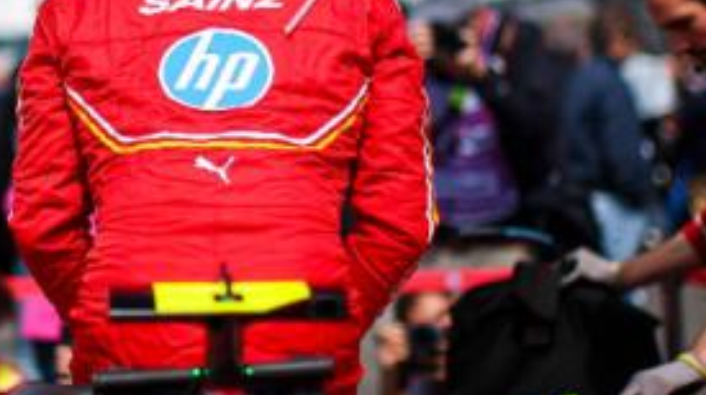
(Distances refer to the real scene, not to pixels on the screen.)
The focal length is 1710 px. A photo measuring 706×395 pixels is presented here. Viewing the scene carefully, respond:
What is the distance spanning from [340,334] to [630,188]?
6401 mm

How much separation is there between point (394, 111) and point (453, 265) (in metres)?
3.43

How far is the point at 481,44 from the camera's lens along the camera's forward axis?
7365 mm

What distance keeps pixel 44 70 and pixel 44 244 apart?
328mm

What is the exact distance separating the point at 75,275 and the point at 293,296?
2.47 feet

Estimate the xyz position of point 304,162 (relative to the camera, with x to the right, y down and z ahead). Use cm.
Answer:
(-9, -6, 298)

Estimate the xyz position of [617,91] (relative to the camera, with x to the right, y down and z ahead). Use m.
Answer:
(1.39, -0.56, 9.18)

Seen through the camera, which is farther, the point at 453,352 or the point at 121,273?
the point at 453,352

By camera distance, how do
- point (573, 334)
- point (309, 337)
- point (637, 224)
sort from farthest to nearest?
point (637, 224)
point (573, 334)
point (309, 337)

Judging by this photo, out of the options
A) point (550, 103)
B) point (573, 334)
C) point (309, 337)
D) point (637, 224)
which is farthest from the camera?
point (637, 224)

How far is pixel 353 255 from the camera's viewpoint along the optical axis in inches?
124

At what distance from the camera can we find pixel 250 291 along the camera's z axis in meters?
2.56

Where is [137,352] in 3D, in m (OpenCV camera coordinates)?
(-0.36, 0.26, 2.82)

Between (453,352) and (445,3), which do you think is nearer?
(453,352)

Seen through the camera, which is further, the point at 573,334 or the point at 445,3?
the point at 445,3

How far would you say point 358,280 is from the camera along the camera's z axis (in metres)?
3.13

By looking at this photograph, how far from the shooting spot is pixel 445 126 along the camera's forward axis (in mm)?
7224

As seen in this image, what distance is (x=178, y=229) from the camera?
9.37ft

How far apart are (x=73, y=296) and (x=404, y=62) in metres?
0.76

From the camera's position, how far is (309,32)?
10.1 ft

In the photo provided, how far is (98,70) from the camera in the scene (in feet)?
10.0

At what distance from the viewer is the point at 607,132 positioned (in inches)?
360

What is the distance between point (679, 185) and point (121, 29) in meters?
8.09
